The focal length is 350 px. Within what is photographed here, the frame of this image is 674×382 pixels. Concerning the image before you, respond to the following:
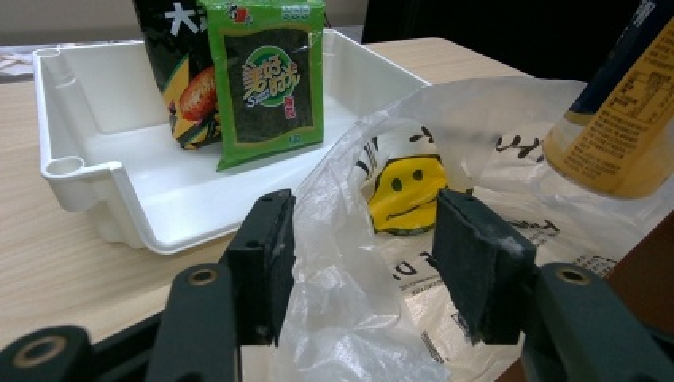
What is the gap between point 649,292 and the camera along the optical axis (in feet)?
0.398

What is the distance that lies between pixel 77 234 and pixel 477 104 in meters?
0.313

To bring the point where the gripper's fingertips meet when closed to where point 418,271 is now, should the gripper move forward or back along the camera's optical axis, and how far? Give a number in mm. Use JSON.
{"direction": "forward", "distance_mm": 143}

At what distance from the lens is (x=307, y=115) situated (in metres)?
0.337

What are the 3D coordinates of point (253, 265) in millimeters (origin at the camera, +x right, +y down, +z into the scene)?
(-17, 15, 71)

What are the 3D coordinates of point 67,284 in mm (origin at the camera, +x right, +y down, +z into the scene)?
(-180, 61, 229)

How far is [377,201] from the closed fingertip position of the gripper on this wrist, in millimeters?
172

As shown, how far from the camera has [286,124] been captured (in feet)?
1.067

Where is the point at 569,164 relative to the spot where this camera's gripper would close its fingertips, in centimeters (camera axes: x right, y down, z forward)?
(11.8, -2.2, 7.3)

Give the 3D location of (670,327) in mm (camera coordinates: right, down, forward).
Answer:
(117, 47, 120)

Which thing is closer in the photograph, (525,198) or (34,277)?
(34,277)

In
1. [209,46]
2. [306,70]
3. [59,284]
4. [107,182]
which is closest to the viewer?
[107,182]

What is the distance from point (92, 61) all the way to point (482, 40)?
130.3 centimetres

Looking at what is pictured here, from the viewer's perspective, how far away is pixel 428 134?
26.1 centimetres

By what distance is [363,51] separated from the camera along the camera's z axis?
14.58 inches

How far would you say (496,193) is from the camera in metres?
0.294

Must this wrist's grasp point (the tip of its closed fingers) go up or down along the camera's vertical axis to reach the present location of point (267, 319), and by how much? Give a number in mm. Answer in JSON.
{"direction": "down", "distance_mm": 20}

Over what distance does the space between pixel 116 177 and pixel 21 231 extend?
6.00 inches

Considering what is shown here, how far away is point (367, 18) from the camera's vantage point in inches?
56.58

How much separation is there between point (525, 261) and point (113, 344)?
0.078 meters

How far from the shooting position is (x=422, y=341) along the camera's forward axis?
0.698ft

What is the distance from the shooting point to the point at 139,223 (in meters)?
0.199

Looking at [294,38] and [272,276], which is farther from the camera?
[294,38]

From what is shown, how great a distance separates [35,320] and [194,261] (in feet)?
0.308

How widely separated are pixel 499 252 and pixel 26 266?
0.991 feet

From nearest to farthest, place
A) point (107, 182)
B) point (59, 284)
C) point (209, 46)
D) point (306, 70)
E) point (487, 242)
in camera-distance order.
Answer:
point (487, 242), point (107, 182), point (59, 284), point (209, 46), point (306, 70)

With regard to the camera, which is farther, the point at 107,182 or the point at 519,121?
the point at 519,121
